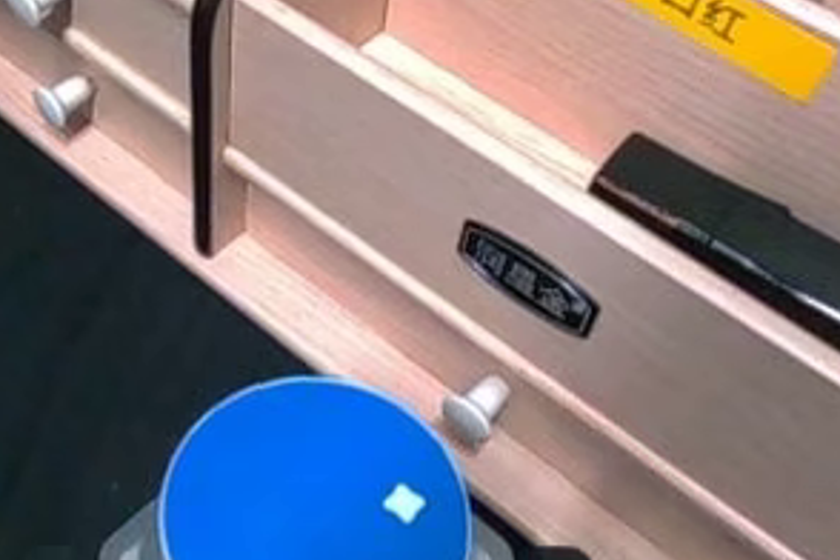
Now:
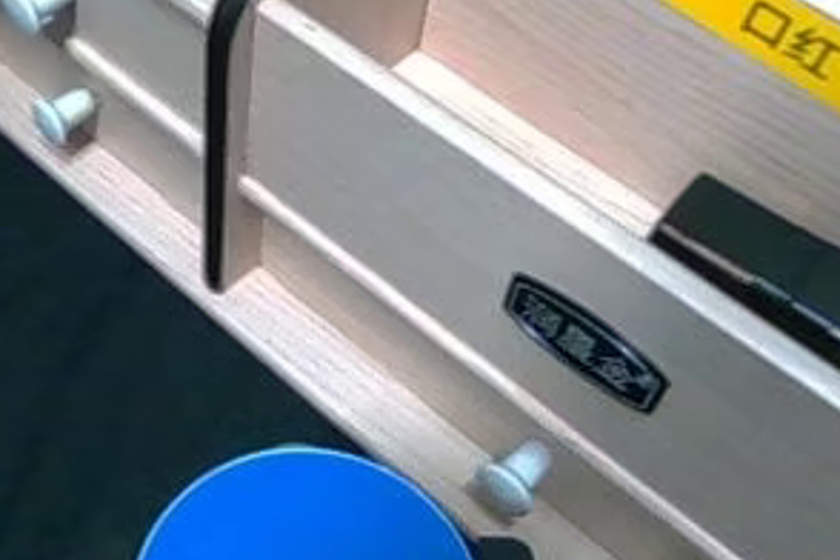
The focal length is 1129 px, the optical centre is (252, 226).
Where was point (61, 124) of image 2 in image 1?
[60, 108]
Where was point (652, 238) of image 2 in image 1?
[590, 189]
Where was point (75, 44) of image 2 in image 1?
[72, 34]
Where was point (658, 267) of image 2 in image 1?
[594, 212]
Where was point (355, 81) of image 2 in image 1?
[325, 58]
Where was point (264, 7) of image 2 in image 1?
out of view
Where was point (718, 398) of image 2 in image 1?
[646, 322]
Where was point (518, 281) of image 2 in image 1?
[469, 226]
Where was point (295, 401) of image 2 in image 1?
[280, 354]
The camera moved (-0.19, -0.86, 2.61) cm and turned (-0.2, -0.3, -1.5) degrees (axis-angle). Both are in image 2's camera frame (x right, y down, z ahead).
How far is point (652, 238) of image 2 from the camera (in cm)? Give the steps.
Same point in image 1: (590, 189)
Lens distortion: small
Without the rotation = (590, 189) rotated by (0.2, 0.3, 1.5) degrees = (597, 194)
Disparity in x = 597 − 652 = -55 px
Pixels from centre = 597 − 252 = 345 px
Depth = (focal length × move right − pixels from centre × move ahead) / disparity = (1129 × (-0.19) − 345 × 2.61) / (-55) = (-214.51 − 900.45) / (-55) = -1114.96 / (-55) = 20.3 cm
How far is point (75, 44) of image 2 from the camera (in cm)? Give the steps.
Same point in image 1: (72, 34)
Lens distortion: small
Without the rotation = (72, 34) rotated by (0.2, 0.3, 1.5) degrees = (83, 26)
Disparity in y = 26 − 44 = -18 px
Pixels from centre = 26 − 226 = -200 px
Depth = (focal length × move down − pixels from centre × move ahead) / disparity = (1129 × (-0.86) − (-200) × 2.61) / (-18) = (-970.94 − (-522)) / (-18) = -448.94 / (-18) = 24.9 cm
